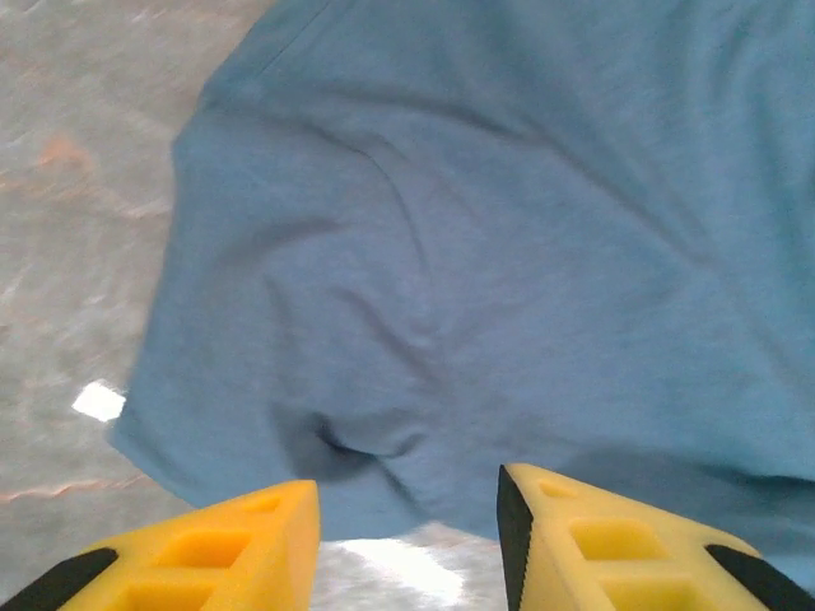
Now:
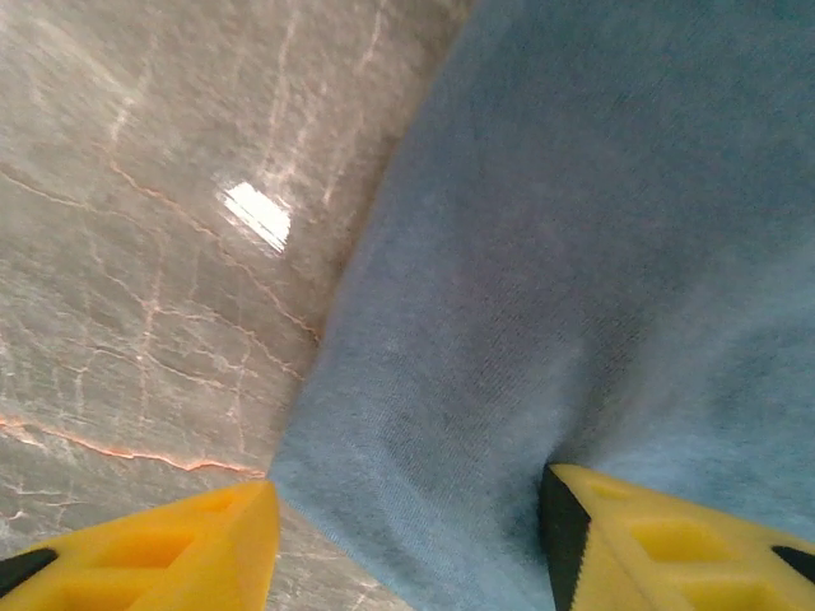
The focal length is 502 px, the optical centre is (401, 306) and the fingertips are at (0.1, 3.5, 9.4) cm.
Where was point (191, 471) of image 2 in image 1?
[58, 496]
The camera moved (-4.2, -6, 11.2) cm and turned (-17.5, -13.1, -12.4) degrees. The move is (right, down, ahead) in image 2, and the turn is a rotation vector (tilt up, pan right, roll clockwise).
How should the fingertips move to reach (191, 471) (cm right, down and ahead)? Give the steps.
Same point in image 1: (58, 496)
Lens distortion: small
Corrected for the turn = (58, 496) rotated by (17.5, 13.1, 12.4) degrees = (204, 270)
Parallax in y = 270 − 471 = -201 px
Pixels from centre = 270 − 306 = -36 px
Depth = (focal length × move down − pixels from centre × move ahead) ÷ parallax = (502 × (-6) − (-36) × 11.2) ÷ (-201) = (-3012 − (-403.2)) ÷ (-201) = -2608.8 ÷ (-201) = 13.0 cm
Right of the camera = (x − centre x) × depth ÷ focal length = (191 − 401) × 13.0 ÷ 502 = -5.4 cm
Down from the camera = (y − centre y) × depth ÷ focal length = (471 − 306) × 13.0 ÷ 502 = 4.3 cm
Offset = (right, down, depth) − fingertips = (-5.4, 4.3, 13.0) − (0.1, 3.5, 9.4) = (-5.5, 0.8, 3.6) cm
Between the fingers? no
